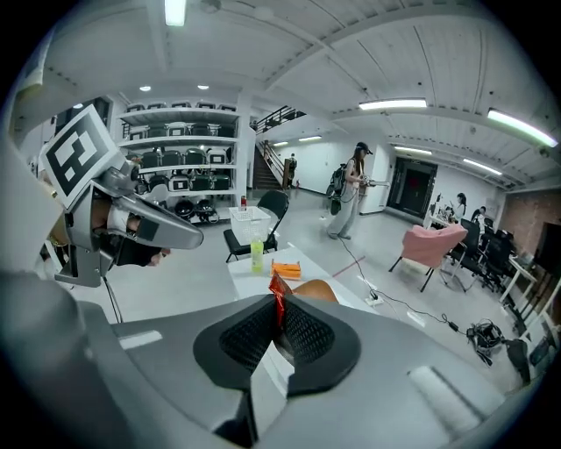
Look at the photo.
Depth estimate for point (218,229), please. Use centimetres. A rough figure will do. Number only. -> 209
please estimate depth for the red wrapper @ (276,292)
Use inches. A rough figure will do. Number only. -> 4
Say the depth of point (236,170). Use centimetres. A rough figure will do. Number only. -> 233
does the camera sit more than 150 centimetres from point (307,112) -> Yes
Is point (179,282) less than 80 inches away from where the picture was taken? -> Yes
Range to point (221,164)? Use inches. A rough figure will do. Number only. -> 73
